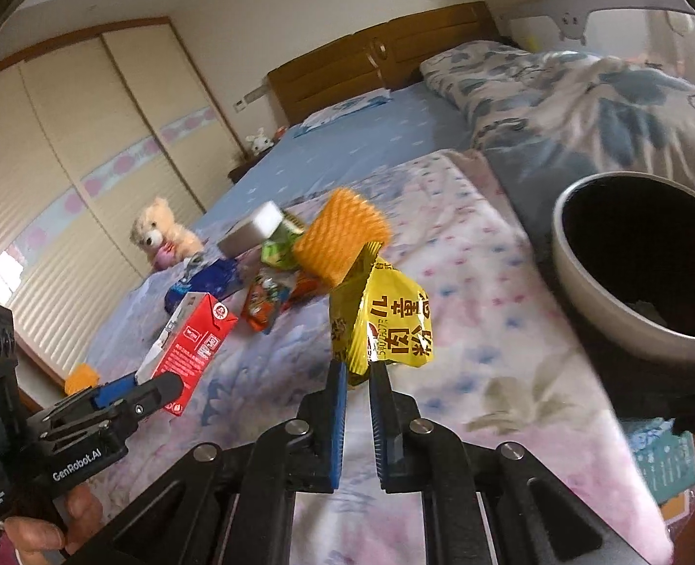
Q: What's the range from the camera to the spot at pixel (392,69)? Measure in meters. Tell me briefly.
A: Roughly 1.74 m from the viewpoint.
Q: I want the one farther from the camera, the spot at pixel (369,41) or the spot at pixel (479,439). Tell me briefly.
A: Farther: the spot at pixel (369,41)
Q: Which is farther from the spot the photo was taken from, the spot at pixel (296,121) or the spot at pixel (598,387)? Tell me briefly.
A: the spot at pixel (296,121)
